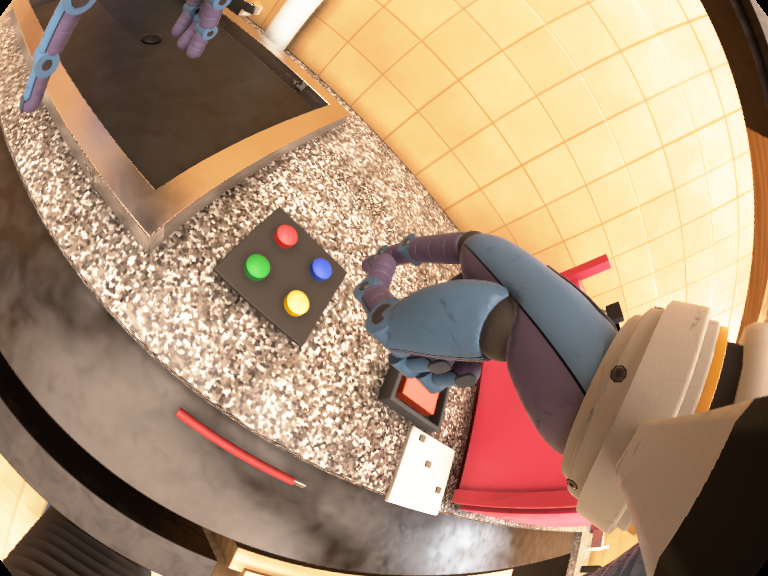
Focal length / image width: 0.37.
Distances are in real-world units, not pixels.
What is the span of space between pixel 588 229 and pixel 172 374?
872 mm

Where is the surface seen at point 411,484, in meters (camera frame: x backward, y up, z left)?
(-0.335, -0.280, -0.039)

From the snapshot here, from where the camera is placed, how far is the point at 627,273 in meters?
0.612

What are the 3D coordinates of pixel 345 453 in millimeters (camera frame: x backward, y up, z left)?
(-300, -200, 46)

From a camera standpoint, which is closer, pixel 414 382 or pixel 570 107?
pixel 414 382

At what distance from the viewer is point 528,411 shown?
0.068 meters

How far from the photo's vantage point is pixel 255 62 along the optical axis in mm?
403

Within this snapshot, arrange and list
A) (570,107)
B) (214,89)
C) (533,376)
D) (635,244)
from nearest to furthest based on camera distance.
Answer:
1. (533,376)
2. (214,89)
3. (570,107)
4. (635,244)

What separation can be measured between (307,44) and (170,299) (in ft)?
2.150

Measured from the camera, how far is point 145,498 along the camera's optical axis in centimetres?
22.3

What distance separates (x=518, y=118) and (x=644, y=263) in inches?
21.64

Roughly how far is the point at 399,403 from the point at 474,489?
21.2 cm

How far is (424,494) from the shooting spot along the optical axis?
1.124 feet

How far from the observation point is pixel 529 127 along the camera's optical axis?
0.492 metres

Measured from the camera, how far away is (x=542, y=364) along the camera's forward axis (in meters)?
0.063

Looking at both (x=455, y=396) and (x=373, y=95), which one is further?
(x=373, y=95)

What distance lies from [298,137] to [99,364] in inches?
15.91

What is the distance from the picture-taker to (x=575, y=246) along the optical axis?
0.636m

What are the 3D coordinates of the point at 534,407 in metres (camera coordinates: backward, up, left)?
(-0.064, -0.032, -0.040)

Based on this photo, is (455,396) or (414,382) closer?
(414,382)

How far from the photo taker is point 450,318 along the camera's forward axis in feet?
0.297

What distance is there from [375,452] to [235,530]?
0.209 metres

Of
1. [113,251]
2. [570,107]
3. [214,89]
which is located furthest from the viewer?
[570,107]
